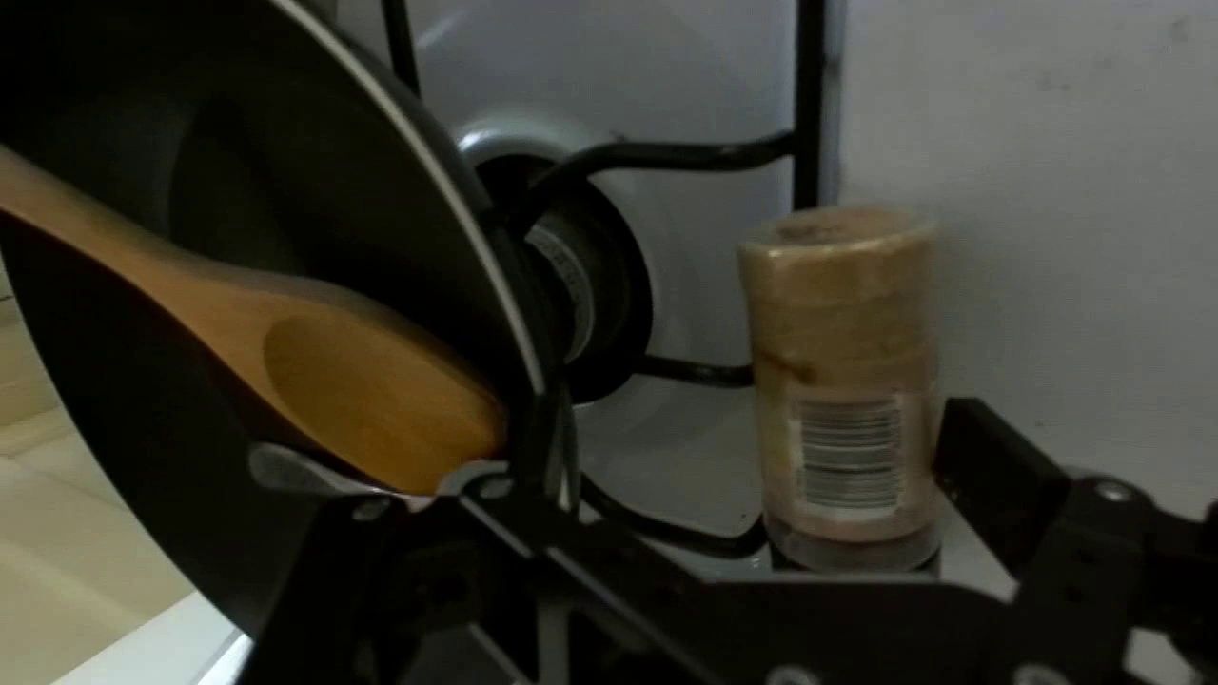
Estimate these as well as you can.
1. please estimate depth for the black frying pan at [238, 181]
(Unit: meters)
Looks like 0.241 meters.
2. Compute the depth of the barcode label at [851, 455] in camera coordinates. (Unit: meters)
It's 0.165 meters away.
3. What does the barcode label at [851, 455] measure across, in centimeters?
About 2.3 centimeters across.
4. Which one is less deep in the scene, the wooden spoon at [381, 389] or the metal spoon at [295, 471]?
That would be the wooden spoon.
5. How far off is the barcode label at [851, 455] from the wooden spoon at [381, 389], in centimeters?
The distance is about 13.6 centimeters.
